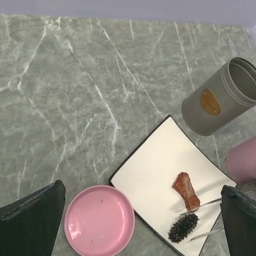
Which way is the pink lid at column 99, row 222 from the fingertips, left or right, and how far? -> 82 mm to the left
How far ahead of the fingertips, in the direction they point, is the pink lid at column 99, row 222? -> about 121 mm
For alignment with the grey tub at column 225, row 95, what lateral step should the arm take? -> 141 mm to the right
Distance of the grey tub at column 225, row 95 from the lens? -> about 536 mm
